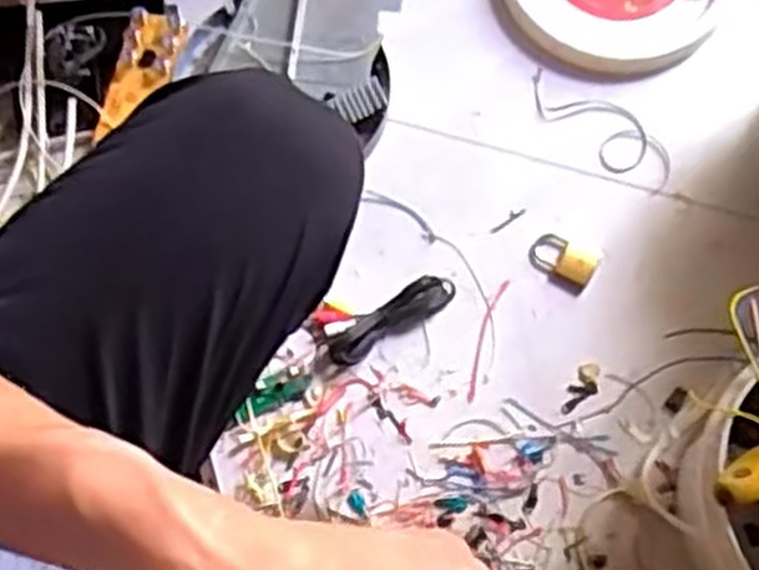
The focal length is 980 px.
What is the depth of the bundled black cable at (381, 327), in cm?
86.2
